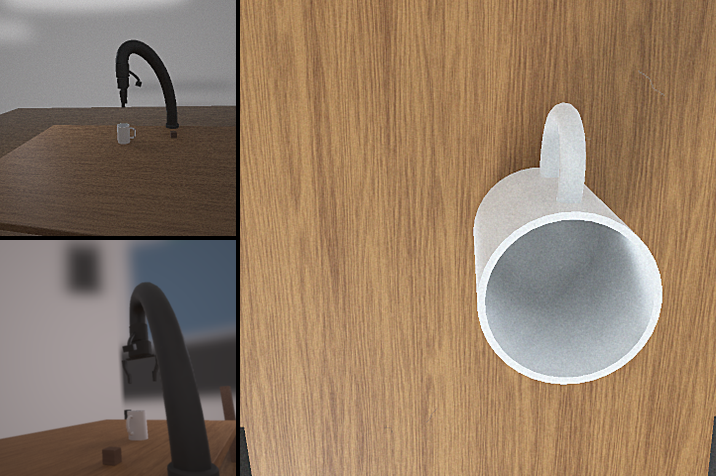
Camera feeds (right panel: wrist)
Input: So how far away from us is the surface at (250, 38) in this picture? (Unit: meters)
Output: That's 0.294m.
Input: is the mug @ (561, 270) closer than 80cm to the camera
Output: yes
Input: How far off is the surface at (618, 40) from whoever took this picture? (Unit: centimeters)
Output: Roughly 29.8cm from the viewpoint.
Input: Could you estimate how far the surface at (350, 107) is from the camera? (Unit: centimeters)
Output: 30.4cm or so.
